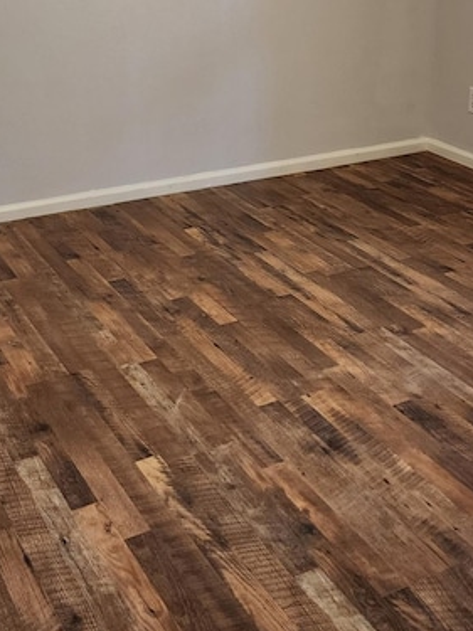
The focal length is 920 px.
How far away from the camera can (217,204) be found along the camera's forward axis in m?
4.17

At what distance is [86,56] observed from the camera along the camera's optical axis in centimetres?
385

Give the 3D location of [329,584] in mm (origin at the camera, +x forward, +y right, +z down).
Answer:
(2052, 199, 560)

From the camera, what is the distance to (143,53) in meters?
3.97

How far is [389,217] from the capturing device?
404 centimetres

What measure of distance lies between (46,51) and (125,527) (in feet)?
7.48

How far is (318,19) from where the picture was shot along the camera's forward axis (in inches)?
170

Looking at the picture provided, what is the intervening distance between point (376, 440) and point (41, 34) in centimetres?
225

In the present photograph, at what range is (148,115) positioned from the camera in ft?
13.5

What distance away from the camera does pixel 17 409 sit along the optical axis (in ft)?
8.73

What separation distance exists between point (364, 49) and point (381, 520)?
293cm

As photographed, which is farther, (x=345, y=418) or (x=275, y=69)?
(x=275, y=69)

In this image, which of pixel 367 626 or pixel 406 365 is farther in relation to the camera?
pixel 406 365

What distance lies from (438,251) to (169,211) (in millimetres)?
1202

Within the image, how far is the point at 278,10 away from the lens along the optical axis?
4197mm

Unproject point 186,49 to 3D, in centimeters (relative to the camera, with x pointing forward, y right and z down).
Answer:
(405, -23, -120)

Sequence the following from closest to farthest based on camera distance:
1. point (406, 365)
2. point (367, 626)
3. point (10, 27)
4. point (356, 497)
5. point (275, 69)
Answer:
point (367, 626), point (356, 497), point (406, 365), point (10, 27), point (275, 69)

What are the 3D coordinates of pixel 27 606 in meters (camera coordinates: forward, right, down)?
(2.01, -0.42, 0.58)

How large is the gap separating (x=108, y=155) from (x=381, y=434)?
209cm

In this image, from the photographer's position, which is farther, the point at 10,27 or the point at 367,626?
the point at 10,27

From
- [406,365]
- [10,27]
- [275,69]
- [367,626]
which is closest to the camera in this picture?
[367,626]

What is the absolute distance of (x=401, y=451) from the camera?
97.6 inches

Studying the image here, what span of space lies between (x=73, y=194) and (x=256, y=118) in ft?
3.16
